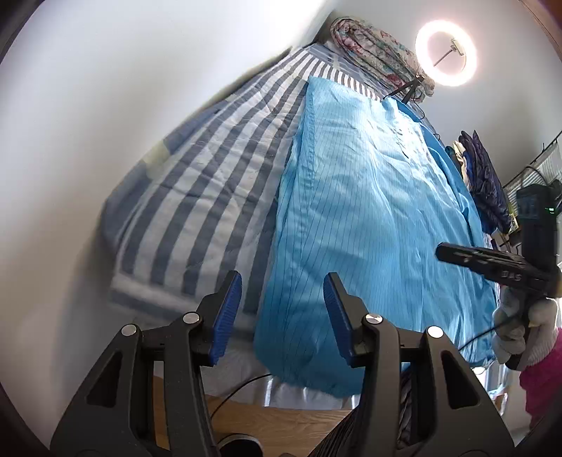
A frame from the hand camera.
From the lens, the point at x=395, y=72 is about 91 centimeters away.
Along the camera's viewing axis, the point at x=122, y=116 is 10 centimeters out.
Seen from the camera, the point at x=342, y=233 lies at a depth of 17 centimeters.
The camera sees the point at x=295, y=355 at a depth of 12 centimeters.
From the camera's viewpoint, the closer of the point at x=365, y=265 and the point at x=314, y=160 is the point at x=365, y=265.
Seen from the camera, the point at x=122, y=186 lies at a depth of 13 centimeters.
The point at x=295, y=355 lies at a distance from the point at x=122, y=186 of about 18 centimeters.
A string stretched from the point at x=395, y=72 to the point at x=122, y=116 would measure 138 centimeters.
